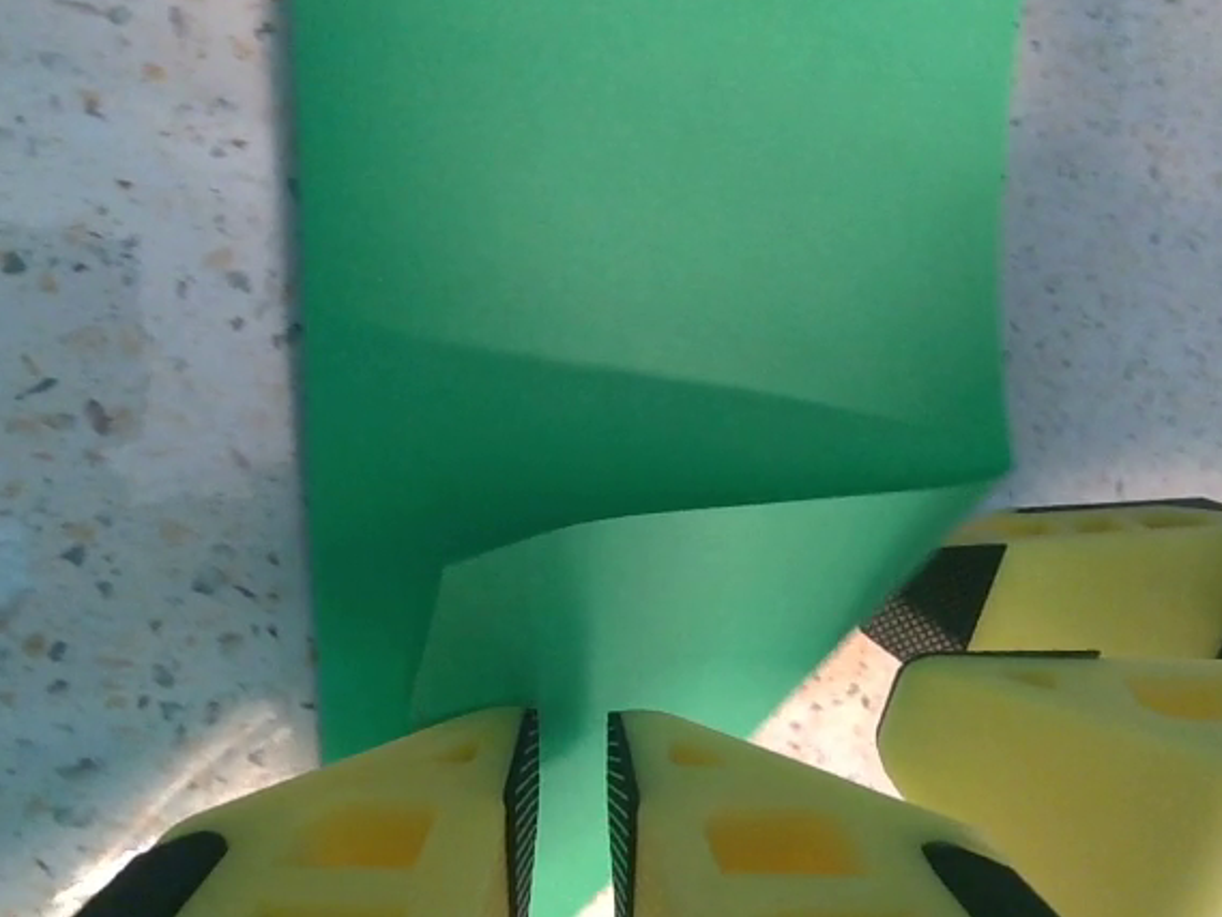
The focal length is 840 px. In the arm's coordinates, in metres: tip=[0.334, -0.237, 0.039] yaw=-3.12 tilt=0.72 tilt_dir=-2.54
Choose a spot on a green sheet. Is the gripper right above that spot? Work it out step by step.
Green sheet: pixel (651, 196)
Where the gripper would land: (490, 696)
Error right in the picture ≈ 0.032 m
Error up in the picture ≈ 0.068 m
Picture right, in the arm's axes = (cos(yaw), sin(yaw)) = (cos(-3.12), sin(-3.12)) = (-1.000, -0.022)
Picture up, in the arm's axes = (-sin(yaw), cos(yaw)) = (0.022, -1.000)
Move = error right × picture right + error up × picture up = 0.032 × (-1.000, -0.022) + 0.068 × (0.022, -1.000) = (-0.031, -0.069) m
Target = tip + move = (0.334, -0.237) + (-0.031, -0.069) = (0.303, -0.306) m
Distance to move = √((-0.031)² + (-0.069)²) = 0.076 m
Lined up (within 0.02 m)? 0.076 ≥ 0.02, so no
